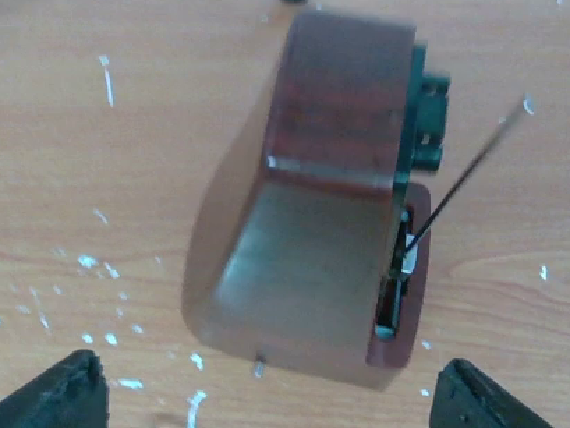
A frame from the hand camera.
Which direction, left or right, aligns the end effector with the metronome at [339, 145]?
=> Right.
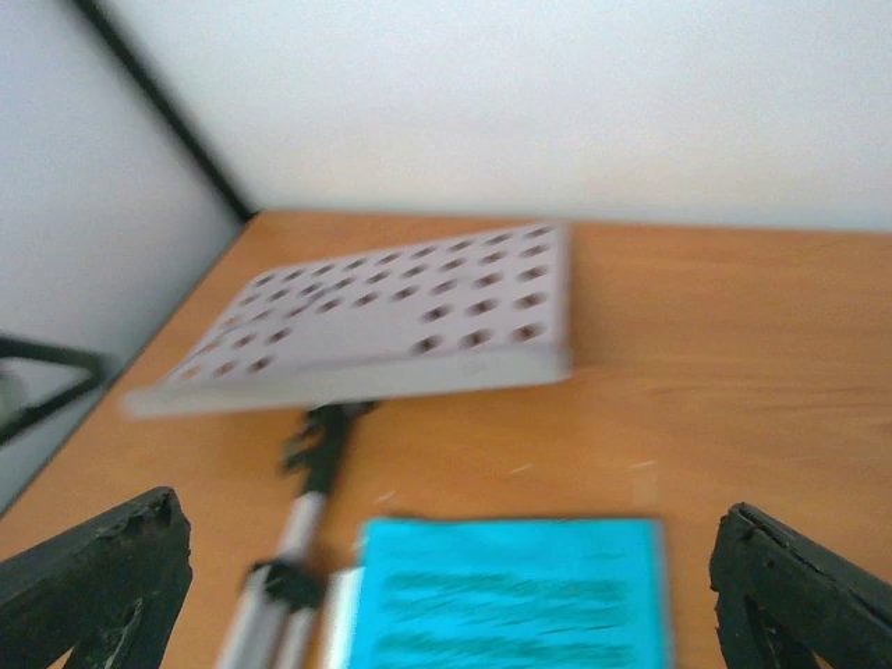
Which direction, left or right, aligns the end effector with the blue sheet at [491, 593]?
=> Right.
